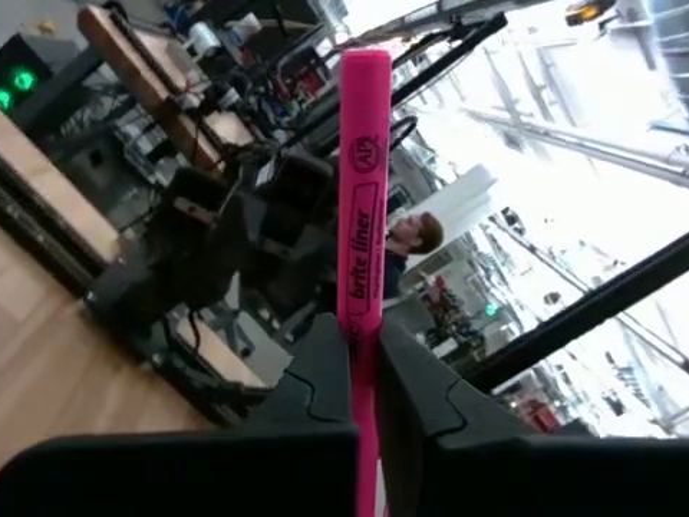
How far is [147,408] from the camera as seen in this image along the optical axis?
0.528 metres

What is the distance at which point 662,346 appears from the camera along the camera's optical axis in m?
3.764

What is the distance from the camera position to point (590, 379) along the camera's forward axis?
4227 millimetres

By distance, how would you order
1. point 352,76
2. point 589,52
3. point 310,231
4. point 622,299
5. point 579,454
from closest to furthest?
point 579,454
point 352,76
point 310,231
point 622,299
point 589,52

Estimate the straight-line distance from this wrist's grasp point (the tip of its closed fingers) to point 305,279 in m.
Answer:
0.271

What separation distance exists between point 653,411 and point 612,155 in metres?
2.177

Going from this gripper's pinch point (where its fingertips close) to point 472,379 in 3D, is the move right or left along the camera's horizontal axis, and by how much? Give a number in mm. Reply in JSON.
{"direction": "right", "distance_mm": 171}

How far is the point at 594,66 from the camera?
3.566 metres

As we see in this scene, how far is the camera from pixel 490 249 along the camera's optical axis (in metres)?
4.585

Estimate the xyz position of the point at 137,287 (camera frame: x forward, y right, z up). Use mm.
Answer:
(554, -252, -36)

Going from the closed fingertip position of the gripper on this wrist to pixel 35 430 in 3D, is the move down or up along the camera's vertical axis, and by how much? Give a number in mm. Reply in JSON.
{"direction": "down", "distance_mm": 129}

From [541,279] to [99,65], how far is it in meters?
4.179

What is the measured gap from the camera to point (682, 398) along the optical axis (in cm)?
378.9

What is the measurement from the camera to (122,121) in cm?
253.3

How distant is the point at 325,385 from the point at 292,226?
0.333 meters

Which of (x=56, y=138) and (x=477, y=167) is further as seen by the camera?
(x=477, y=167)

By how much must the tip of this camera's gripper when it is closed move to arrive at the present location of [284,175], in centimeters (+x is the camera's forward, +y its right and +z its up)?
(29.0, -5.8, 9.1)

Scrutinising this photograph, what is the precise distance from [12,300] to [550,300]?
468.5 cm

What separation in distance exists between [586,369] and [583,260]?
3.237 feet

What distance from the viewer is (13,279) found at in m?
0.468

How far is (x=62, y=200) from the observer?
2.002ft

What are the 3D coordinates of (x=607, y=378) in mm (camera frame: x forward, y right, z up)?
(4158, 2326, -1061)

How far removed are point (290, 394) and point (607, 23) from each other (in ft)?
13.261

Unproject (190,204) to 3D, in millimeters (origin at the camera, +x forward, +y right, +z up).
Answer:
(376, -127, 44)

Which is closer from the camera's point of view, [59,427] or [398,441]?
[398,441]

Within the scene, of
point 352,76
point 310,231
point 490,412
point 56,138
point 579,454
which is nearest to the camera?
point 579,454

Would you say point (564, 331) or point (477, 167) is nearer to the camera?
point (564, 331)
